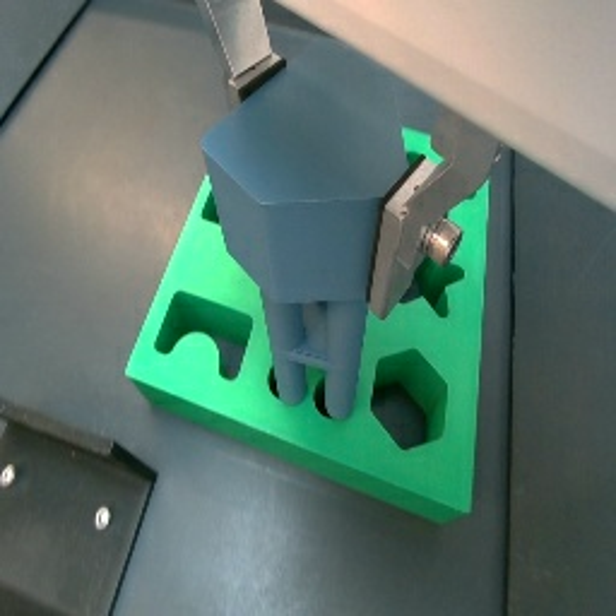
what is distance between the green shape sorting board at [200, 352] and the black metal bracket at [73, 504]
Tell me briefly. About 12.4 centimetres, straight-line.
